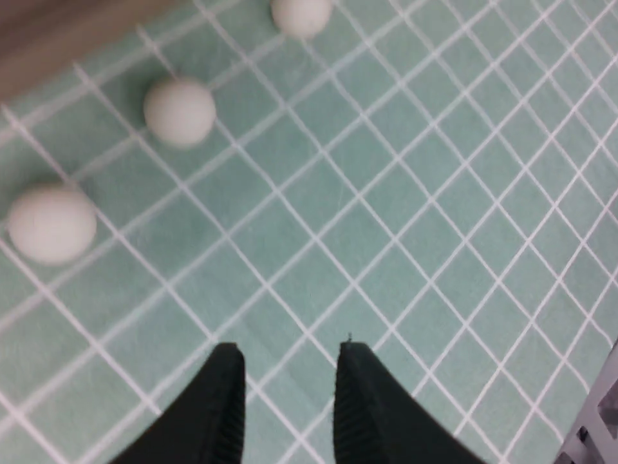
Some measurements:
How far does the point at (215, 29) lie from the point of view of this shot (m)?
approximately 0.370 m
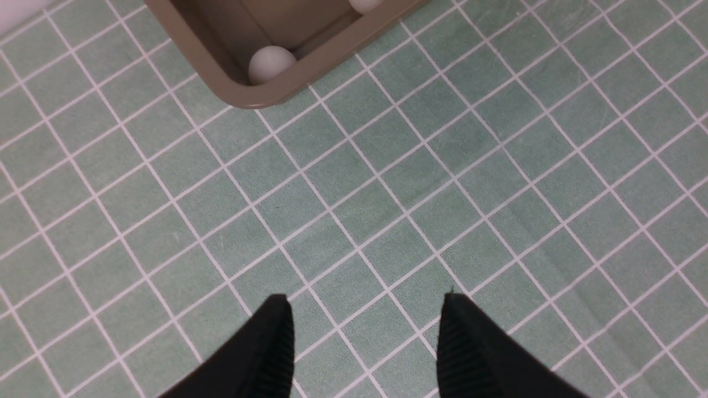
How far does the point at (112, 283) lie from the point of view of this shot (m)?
approximately 0.377 m
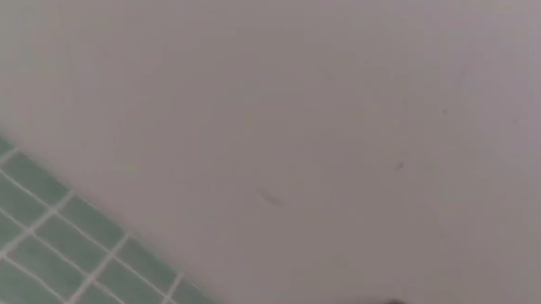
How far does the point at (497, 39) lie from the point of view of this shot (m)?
approximately 0.522 m
